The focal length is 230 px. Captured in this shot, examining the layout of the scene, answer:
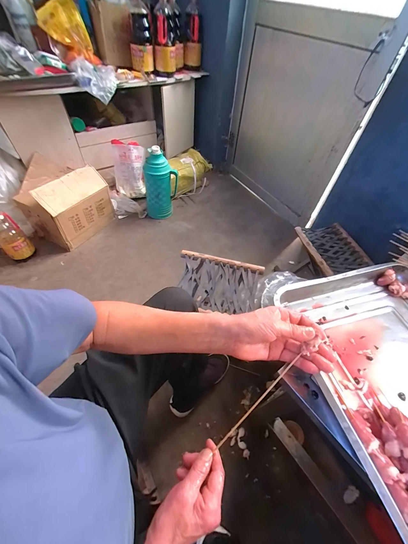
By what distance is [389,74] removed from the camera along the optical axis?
2.600ft

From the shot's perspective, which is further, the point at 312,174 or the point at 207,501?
the point at 312,174

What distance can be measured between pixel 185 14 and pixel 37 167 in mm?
1051

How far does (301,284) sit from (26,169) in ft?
4.528

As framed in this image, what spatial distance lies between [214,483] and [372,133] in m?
1.167

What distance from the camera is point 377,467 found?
0.910 ft

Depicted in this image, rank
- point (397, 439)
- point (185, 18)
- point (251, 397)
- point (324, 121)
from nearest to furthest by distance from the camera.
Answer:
1. point (397, 439)
2. point (251, 397)
3. point (324, 121)
4. point (185, 18)

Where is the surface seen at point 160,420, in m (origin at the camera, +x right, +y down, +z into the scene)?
(-0.143, 0.485, 0.739)

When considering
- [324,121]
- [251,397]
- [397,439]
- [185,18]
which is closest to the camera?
[397,439]

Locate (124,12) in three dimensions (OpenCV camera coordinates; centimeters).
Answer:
(-36.7, -119.2, 104.5)

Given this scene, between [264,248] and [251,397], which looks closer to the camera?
[251,397]

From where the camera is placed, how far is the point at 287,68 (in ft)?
3.352

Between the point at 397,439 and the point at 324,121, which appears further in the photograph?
the point at 324,121

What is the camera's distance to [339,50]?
859mm

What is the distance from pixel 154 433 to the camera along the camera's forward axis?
0.718 metres

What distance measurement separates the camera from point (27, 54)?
2.797ft

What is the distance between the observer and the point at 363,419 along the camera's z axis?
1.099 feet

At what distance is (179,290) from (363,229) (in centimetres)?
93.5

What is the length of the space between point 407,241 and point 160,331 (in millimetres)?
660

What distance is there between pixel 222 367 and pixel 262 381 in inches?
6.37

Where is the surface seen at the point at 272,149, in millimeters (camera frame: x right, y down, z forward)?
(392, -699, 1300)

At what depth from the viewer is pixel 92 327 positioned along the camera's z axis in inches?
12.79

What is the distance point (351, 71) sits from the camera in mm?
852
